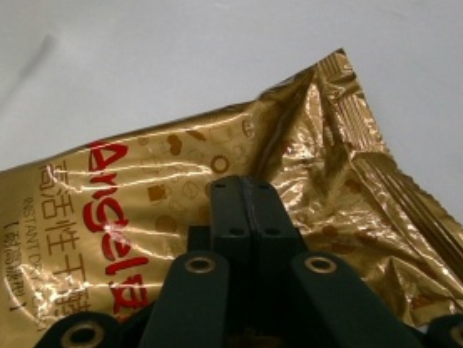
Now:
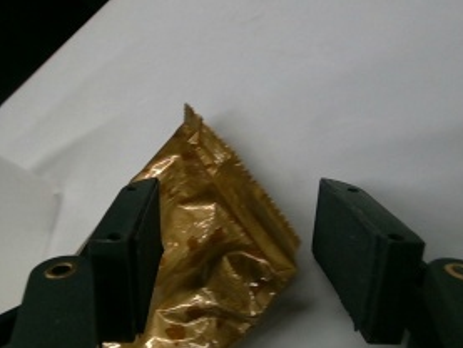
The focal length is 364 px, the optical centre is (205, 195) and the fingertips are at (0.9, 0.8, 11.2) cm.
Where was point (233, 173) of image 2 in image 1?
[388, 169]
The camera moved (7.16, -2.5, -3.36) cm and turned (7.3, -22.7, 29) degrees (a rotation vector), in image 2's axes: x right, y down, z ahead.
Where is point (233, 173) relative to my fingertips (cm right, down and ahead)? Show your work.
In image 1: (388, 169)
Lens distortion: small
Without the rotation = (388, 169) rotated by (-7.3, 22.7, -29) degrees = (573, 57)
Parallax in x = 573 - 233 = 340 px
Pixels from centre = 573 - 205 = 368 px
Depth = (focal length × move right - pixels from centre × move ahead) / parallax = (364 × 7.16 - 368 × (-3.36)) / 340 = (2606.24 - (-1236.48)) / 340 = 3842.72 / 340 = 11.3 cm
Right of the camera = (x - centre x) × depth / focal length = (233 - 205) × 11.3 / 364 = 0.9 cm
Down from the camera = (y - centre y) × depth / focal length = (173 - 195) × 11.3 / 364 = -0.7 cm
From the fingertips = (right, down, depth) - fingertips = (0.9, -0.7, 11.3) - (0.9, 0.8, 11.2) = (0.0, -1.5, 0.1) cm
If I closed now, would that point be between the fingertips? maybe
